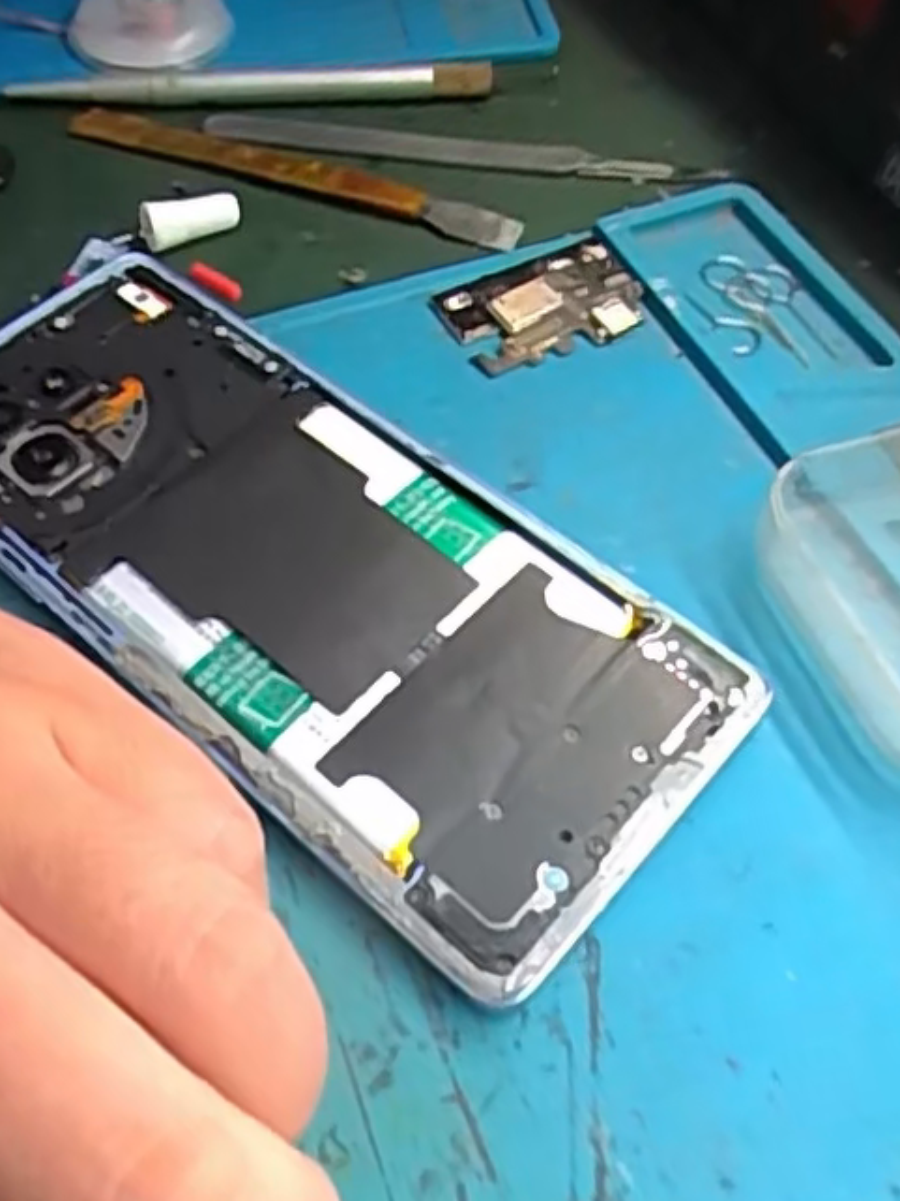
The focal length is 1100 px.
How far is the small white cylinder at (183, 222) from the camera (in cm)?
25.8
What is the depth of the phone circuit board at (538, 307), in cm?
24.1
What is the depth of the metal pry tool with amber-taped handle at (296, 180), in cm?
27.3
